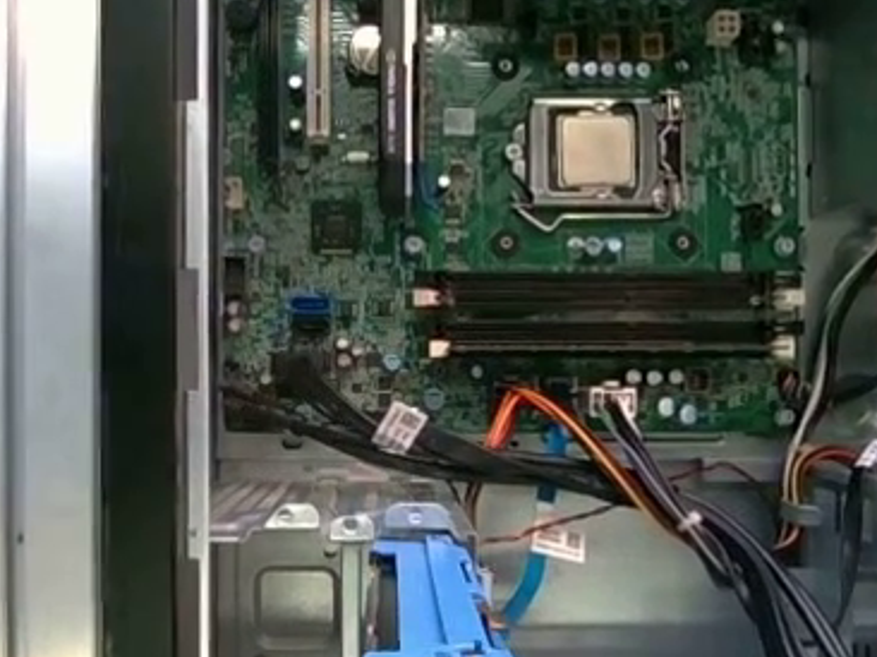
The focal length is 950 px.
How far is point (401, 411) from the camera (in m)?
0.327
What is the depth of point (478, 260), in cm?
39.9
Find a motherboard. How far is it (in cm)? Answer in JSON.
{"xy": [511, 85], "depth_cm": 39.9}
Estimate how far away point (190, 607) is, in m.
0.249
